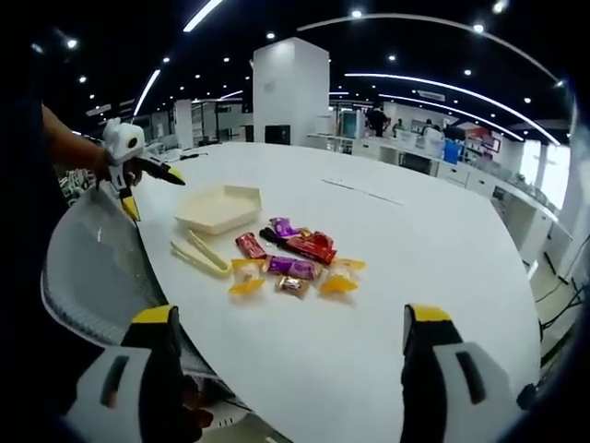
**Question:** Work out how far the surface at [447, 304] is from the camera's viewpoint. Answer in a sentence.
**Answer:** Relative to the camera, the surface at [447, 304] sits at a depth of 20.2 centimeters.

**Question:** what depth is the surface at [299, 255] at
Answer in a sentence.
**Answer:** The surface at [299, 255] lies at roughly 31.9 centimeters from the camera.

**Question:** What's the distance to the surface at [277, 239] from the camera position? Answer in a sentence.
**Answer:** The surface at [277, 239] has a depth from the camera of 34.0 centimeters.

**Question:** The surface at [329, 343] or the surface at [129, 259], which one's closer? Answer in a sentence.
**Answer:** Between the surface at [129, 259] and the surface at [329, 343], the one more in the foreground is the surface at [329, 343].

